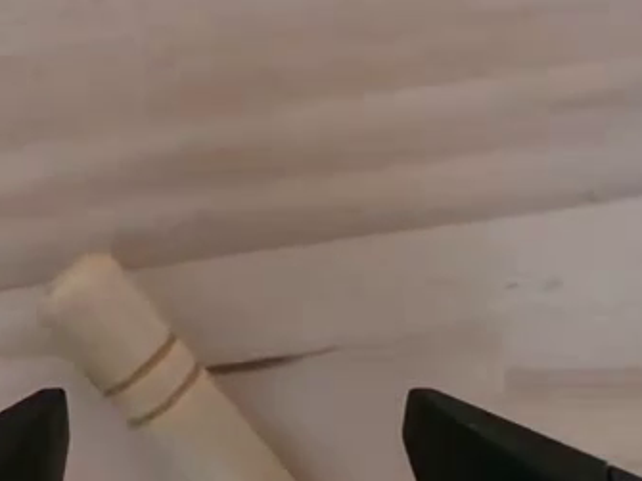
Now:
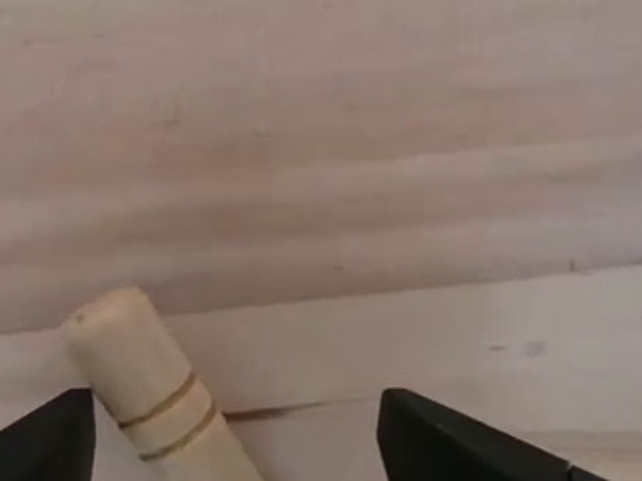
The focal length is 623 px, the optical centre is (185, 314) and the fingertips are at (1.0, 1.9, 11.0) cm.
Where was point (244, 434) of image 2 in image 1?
[240, 388]
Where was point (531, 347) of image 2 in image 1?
[545, 284]
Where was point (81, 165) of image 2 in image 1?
[70, 112]
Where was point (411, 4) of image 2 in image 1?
out of view
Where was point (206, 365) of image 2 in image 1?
[201, 316]
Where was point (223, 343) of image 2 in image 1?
[221, 293]
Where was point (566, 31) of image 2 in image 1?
out of view
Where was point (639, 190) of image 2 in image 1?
out of view
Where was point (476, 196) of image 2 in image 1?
[479, 128]
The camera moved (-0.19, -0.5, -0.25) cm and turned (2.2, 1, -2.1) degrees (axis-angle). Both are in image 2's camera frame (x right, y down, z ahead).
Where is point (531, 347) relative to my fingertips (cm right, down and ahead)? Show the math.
In image 1: (545, 284)
Lens distortion: small
Without the rotation = (545, 284) rotated by (-2.2, -1, 2.1) degrees = (531, 321)
Disparity in y = 321 − 347 = -26 px
Pixels from centre = 321 − 314 = 7 px
Depth = (focal length × move down − pixels from centre × move ahead) / disparity = (623 × (-0.5) − 7 × (-0.25)) / (-26) = (-311.5 − (-1.75)) / (-26) = -309.75 / (-26) = 11.9 cm
Right of the camera = (x − centre x) × depth / focal length = (531 − 185) × 11.9 / 623 = 6.6 cm
Down from the camera = (y − centre y) × depth / focal length = (347 − 314) × 11.9 / 623 = 0.6 cm
Offset = (right, down, depth) − fingertips = (6.6, 0.6, 11.9) − (1.0, 1.9, 11.0) = (5.6, -1.3, 0.9) cm
Would closing now pinch that exact spot? no
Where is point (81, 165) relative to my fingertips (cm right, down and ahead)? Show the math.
In image 1: (70, 112)
Lens distortion: small
Without the rotation = (70, 112) rotated by (-2.2, -1, 2.1) degrees = (67, 133)
Disparity in y = 133 − 165 = -32 px
Pixels from centre = 133 − 314 = -181 px
Depth = (focal length × move down − pixels from centre × move ahead) / disparity = (623 × (-0.5) − (-181) × (-0.25)) / (-32) = (-311.5 − 45.25) / (-32) = -356.75 / (-32) = 11.1 cm
Right of the camera = (x − centre x) × depth / focal length = (81 − 185) × 11.1 / 623 = -1.9 cm
Down from the camera = (y − centre y) × depth / focal length = (165 − 314) × 11.1 / 623 = -2.7 cm
Offset = (right, down, depth) − fingertips = (-1.9, -2.7, 11.1) − (1.0, 1.9, 11.0) = (-2.9, -4.6, 0.1) cm
Would closing now pinch that exact spot? no
